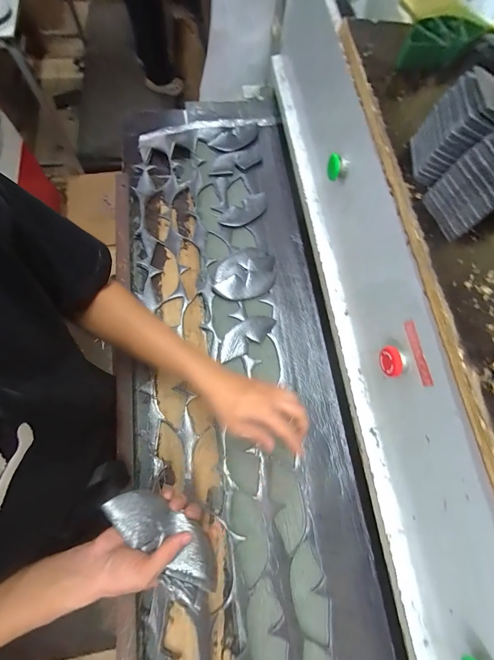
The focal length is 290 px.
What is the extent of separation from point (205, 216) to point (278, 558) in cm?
71.8

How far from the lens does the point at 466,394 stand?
11.20 inches

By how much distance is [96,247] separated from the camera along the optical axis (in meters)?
0.39

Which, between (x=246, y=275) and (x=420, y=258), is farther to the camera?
(x=246, y=275)

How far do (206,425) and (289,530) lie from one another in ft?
0.75

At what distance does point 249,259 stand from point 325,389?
324 millimetres

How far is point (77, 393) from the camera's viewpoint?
0.33 m

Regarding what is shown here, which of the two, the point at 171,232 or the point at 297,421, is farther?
the point at 171,232

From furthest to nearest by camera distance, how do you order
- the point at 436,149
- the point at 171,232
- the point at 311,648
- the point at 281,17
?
the point at 281,17 → the point at 171,232 → the point at 311,648 → the point at 436,149

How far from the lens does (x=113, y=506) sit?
0.35 m

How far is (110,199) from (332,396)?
2.17 meters

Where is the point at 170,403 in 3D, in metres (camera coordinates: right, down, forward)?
(-0.147, 0.142, 0.561)

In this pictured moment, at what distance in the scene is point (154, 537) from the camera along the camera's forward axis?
340 mm

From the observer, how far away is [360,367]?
1.617 ft

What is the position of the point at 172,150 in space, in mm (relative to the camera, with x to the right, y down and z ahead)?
(-207, -495, 808)

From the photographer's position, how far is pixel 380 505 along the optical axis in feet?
1.44

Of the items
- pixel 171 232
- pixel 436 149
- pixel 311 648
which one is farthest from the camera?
pixel 171 232

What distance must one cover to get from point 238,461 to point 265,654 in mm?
273

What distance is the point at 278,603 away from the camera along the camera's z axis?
18.48 inches

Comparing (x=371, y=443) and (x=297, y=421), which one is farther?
(x=371, y=443)

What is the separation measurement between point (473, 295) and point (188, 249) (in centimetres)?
54.8

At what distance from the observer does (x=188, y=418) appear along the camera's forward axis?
55.3cm

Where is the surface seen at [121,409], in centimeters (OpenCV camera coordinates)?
(-22.7, 14.4, 52.8)
